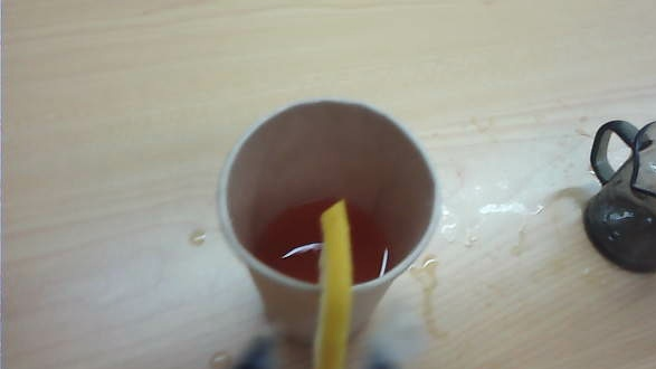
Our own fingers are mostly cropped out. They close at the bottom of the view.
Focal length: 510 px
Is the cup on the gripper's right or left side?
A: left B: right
A
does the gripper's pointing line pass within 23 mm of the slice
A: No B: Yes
B
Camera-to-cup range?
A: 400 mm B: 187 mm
B
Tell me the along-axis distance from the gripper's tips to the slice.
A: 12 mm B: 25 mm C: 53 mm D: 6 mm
B
